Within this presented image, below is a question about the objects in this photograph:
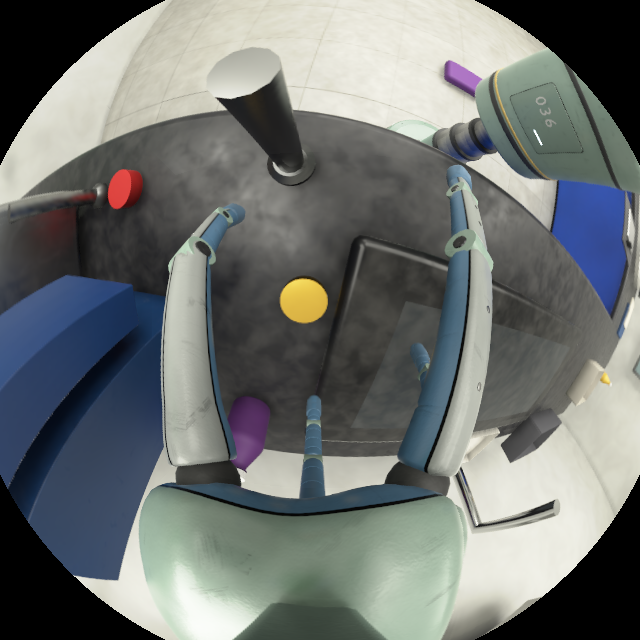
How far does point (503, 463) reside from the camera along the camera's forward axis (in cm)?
94.6

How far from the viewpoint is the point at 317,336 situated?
1.189 ft

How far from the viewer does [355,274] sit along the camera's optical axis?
0.279 m

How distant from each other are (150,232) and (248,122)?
0.316 m

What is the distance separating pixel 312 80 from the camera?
2.180 feet

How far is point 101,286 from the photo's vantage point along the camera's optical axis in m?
0.146

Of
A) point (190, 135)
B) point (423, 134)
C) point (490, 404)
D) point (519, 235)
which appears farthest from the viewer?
point (423, 134)

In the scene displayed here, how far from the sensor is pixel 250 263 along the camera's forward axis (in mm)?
302

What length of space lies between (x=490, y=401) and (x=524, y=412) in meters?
0.367

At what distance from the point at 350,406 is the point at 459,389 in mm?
396

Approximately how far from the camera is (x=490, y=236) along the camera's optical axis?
0.276m

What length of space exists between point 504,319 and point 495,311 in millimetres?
42

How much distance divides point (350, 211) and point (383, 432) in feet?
1.547

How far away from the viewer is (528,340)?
34.2 centimetres

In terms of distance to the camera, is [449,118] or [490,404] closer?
[490,404]

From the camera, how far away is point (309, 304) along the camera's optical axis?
1.035 feet

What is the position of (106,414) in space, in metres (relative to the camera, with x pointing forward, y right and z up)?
(0.125, -0.220, -0.097)

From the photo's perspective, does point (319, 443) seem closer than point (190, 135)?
Yes

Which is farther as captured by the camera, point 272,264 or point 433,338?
point 433,338

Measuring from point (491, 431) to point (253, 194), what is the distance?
991 millimetres

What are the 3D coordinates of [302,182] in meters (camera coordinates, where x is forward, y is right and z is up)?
(0.244, -0.023, 0.183)

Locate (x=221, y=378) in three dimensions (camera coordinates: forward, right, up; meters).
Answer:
(0.408, -0.208, -0.124)

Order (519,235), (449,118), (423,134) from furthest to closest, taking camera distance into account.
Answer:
(449,118) → (423,134) → (519,235)
